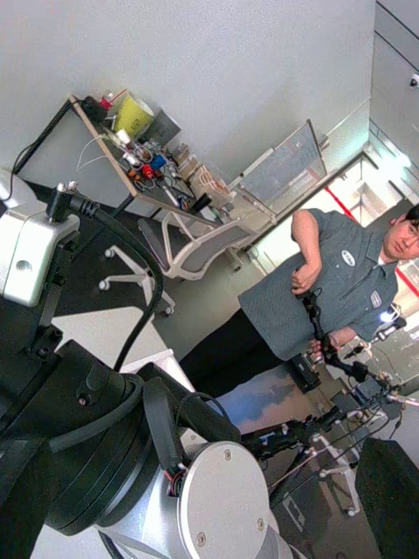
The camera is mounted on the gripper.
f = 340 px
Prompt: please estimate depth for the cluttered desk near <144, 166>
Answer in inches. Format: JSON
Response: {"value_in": 81.6}

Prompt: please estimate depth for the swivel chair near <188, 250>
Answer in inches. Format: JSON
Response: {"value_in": 84.8}

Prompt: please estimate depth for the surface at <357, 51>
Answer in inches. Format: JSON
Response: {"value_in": 125.0}

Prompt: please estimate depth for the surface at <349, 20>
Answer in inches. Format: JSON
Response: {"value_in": 108.7}

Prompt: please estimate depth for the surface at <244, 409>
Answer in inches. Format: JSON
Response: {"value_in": 111.4}

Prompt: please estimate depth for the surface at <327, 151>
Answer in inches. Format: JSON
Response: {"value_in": 183.5}

